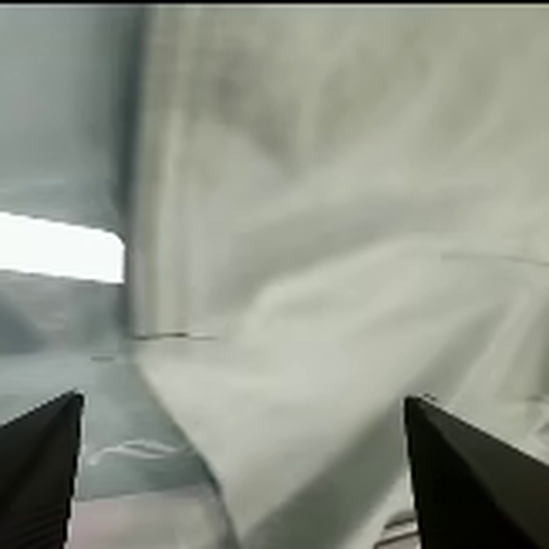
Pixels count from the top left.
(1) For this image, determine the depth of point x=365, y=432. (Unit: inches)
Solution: Approximately 11 in
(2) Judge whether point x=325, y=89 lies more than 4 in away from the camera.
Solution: Yes
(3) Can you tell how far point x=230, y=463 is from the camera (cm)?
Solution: Approximately 25 cm
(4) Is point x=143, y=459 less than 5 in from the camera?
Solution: No
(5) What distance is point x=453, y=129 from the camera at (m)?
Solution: Approximately 0.21 m
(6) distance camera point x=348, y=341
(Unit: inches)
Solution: Approximately 10 in
